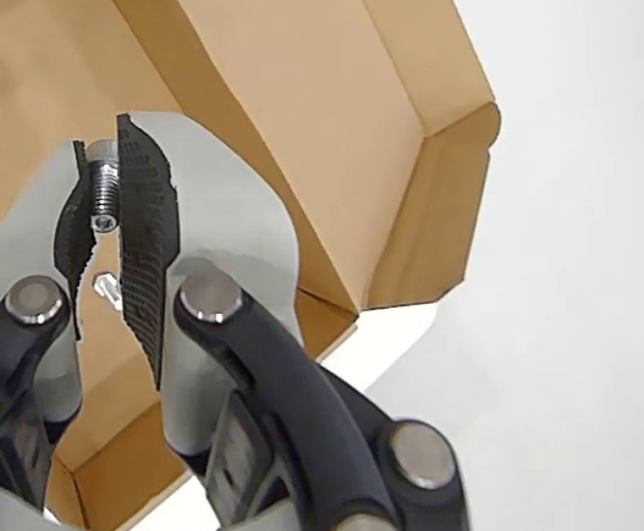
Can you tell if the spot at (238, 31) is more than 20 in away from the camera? no
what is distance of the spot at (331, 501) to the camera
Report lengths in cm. approx. 7.0 cm
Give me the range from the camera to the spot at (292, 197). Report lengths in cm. approx. 35.1 cm
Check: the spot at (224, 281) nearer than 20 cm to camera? yes
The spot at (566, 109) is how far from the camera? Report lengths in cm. approx. 161.3 cm
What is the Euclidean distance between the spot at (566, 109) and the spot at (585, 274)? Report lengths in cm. approx. 47.6 cm
